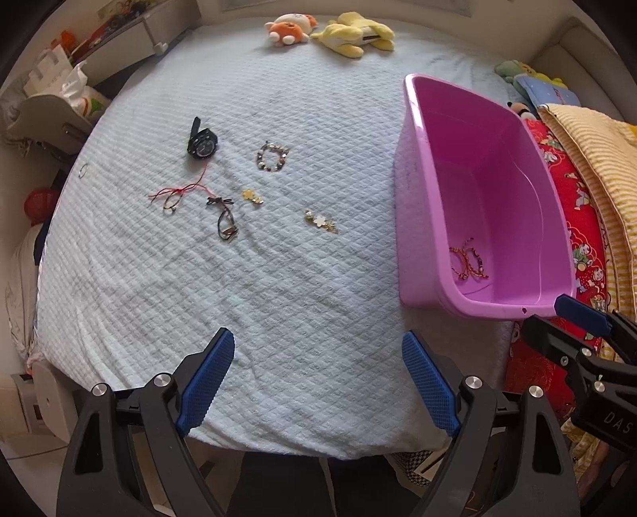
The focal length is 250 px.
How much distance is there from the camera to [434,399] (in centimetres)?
7.8

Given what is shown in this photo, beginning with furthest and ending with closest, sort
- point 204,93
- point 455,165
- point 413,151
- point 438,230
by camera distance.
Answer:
point 204,93 → point 455,165 → point 413,151 → point 438,230

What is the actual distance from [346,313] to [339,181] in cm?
22.8

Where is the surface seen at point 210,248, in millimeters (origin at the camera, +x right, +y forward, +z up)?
(-183, 383, 30)

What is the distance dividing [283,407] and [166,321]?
9.51 inches

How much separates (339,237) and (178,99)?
61.4 cm

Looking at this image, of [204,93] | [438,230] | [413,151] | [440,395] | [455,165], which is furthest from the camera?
[204,93]

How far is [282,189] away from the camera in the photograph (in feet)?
1.35

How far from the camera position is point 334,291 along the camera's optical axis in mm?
366

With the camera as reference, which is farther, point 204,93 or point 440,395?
point 204,93

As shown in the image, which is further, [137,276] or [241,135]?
[241,135]

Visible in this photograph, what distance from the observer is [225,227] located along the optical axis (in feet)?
1.29

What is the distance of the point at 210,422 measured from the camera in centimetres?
30.9

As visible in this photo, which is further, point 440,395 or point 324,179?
point 324,179

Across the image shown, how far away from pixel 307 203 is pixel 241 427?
15.36 inches

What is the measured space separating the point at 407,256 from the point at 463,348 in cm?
20.2

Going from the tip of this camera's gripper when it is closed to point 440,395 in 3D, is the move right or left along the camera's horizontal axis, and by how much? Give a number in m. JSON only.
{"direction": "right", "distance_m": 0.046}

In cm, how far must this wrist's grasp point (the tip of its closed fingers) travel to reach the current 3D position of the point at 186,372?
7.3

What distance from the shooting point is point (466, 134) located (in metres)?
0.35

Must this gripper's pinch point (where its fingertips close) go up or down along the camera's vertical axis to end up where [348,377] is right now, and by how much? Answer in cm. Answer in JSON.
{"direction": "down", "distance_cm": 13.3}

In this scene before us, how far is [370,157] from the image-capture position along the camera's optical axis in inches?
16.99

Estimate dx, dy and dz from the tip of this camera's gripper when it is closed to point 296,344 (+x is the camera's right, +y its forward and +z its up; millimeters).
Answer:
(-33, 221, -82)

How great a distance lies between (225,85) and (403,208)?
577 millimetres

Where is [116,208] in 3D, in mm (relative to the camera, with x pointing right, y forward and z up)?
(-470, 408, 134)

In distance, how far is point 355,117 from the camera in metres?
0.46

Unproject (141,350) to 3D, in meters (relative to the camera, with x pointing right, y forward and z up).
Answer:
(-0.324, 0.339, -0.154)

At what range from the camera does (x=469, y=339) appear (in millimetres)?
351
